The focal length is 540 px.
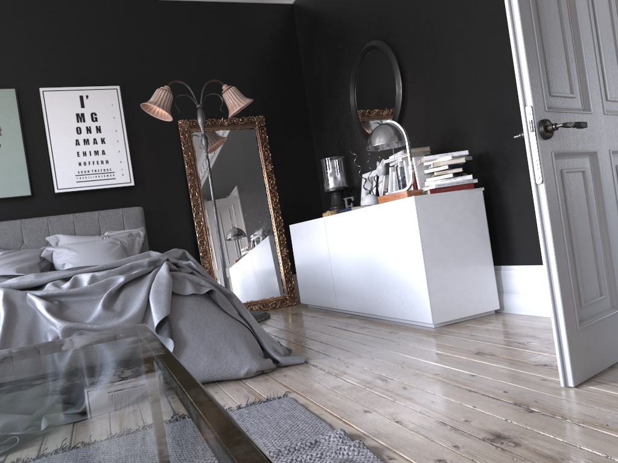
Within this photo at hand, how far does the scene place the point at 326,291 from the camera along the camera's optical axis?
197 inches

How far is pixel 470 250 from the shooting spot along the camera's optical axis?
3603 millimetres

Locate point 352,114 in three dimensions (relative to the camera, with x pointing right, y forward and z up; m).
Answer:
(0.43, 5.30, 1.26)

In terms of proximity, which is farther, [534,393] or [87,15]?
[87,15]

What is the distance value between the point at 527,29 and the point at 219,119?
4.38m

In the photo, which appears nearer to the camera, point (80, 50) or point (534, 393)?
point (534, 393)

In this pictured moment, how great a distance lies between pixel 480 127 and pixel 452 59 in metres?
0.58

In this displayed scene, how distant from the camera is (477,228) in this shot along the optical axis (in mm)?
3633

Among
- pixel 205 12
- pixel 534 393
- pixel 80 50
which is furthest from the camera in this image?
pixel 205 12

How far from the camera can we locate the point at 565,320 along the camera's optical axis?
6.64 ft

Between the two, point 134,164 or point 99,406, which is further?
point 134,164

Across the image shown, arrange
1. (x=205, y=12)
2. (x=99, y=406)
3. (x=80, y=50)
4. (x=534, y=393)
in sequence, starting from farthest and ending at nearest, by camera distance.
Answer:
(x=205, y=12)
(x=80, y=50)
(x=534, y=393)
(x=99, y=406)

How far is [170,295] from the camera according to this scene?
9.78 ft

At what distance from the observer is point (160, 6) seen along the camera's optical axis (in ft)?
19.1

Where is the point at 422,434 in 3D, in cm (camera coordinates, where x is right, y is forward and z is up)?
(38, 180, -65)

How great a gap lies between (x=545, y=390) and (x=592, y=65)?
141 cm

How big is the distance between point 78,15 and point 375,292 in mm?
4206

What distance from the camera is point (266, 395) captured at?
2552 mm

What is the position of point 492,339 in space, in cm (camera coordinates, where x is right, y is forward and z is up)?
(103, 301, -55)

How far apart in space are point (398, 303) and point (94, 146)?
3.55m

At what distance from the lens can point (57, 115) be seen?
5342 millimetres

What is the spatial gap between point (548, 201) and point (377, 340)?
5.46ft

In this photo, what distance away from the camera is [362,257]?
424 cm
